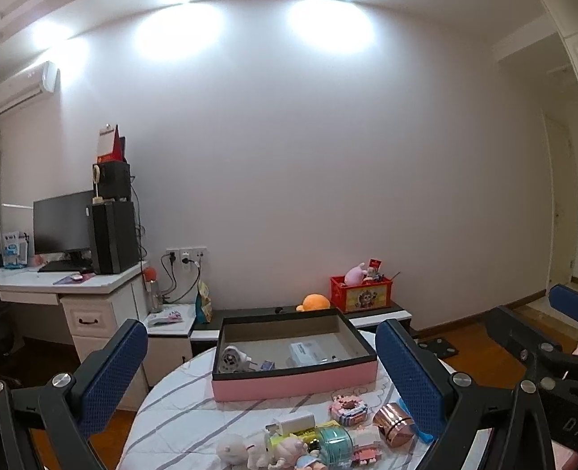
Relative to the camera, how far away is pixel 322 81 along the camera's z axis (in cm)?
154.0

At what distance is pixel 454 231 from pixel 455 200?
0.735ft

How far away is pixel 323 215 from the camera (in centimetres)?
161.3

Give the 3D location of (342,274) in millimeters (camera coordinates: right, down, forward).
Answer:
(331, 244, 1666)

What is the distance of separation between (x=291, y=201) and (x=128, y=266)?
3.191 ft

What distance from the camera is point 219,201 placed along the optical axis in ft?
4.98

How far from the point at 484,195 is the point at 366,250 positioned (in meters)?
1.19

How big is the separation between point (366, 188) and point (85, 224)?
1.68 m

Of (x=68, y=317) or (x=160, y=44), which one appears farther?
(x=160, y=44)

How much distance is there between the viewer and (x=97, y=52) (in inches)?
50.62

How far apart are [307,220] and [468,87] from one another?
1839 mm

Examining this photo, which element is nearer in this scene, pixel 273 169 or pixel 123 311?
pixel 123 311

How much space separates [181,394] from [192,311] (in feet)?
3.65

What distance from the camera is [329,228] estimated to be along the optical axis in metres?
1.63

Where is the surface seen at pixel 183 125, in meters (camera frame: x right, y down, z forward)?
(-0.604, -0.653, 1.446)

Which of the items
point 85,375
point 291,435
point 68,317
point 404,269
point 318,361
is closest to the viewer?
point 85,375

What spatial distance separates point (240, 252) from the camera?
1.56 m

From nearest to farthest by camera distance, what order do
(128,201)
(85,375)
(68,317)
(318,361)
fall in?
1. (85,375)
2. (318,361)
3. (68,317)
4. (128,201)

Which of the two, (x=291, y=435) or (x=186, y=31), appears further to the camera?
(x=186, y=31)

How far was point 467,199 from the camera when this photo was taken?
1.77 m

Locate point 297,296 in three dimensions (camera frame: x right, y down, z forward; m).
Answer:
(0.056, 0.372, 1.635)

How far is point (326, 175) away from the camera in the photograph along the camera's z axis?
5.232 feet

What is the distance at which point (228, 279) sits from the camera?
156.5cm
